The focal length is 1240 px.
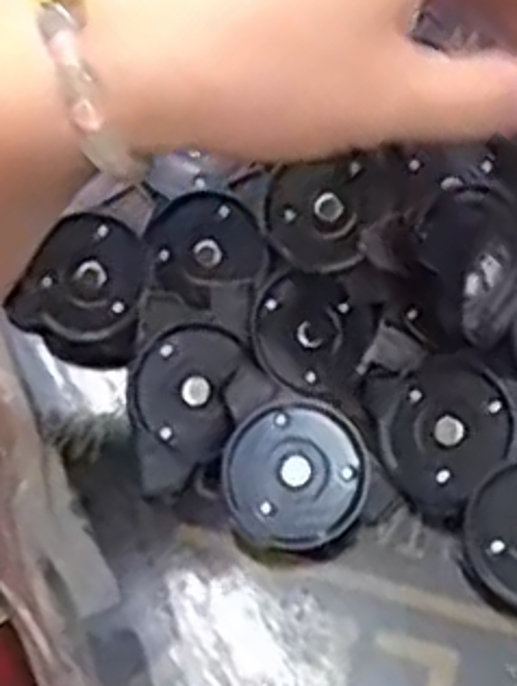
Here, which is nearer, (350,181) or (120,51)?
(120,51)

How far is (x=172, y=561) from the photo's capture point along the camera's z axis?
391 mm

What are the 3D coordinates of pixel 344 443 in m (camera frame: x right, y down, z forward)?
(0.026, 0.030, 0.386)

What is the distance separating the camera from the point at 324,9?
28.5cm

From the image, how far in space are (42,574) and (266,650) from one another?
0.073 meters

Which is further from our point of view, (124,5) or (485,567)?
(485,567)

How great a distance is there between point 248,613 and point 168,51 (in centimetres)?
17.9

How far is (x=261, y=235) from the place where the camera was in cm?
41.2

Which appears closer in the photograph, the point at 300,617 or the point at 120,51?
the point at 120,51

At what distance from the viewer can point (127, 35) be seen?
0.910ft

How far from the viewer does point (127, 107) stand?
0.906ft

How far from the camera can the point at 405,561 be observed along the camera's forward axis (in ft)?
1.265

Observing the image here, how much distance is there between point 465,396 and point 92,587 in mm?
127

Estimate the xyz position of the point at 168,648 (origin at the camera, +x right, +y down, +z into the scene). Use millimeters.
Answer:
(-26, 88, 379)

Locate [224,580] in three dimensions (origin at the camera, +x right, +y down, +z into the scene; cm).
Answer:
(-1.0, 7.0, 38.6)

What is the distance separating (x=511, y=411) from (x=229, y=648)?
0.356 ft

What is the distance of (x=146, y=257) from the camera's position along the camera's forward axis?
0.419 metres

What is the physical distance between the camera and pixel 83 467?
407 mm

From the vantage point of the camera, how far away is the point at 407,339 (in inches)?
16.02

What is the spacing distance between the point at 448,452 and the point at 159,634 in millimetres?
101

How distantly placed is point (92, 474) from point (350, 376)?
8.8 cm
